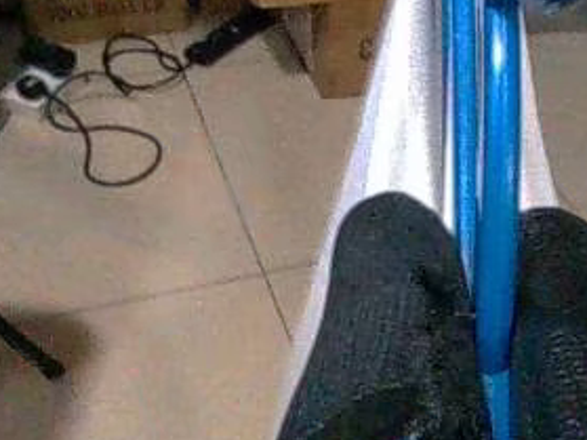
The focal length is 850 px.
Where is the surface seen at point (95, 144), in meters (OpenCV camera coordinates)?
(-0.287, -0.113, 1.303)

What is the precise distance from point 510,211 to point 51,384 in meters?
0.995

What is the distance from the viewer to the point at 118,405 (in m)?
0.991

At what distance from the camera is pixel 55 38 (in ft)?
4.891

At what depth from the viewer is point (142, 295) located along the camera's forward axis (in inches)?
43.16

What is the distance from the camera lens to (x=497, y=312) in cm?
7.5

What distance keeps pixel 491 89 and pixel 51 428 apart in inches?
37.87

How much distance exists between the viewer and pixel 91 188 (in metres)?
1.238

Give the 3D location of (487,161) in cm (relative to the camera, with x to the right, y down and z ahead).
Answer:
(2.1, -0.6, 8.9)

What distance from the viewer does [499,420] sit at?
7.1 centimetres

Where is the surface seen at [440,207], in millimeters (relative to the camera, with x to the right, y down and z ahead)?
(17, -1, 95)

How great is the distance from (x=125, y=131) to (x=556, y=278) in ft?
4.206

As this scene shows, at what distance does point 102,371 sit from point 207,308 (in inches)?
5.60

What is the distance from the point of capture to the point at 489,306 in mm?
75

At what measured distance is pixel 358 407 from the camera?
0.063 meters

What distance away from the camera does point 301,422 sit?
65 mm
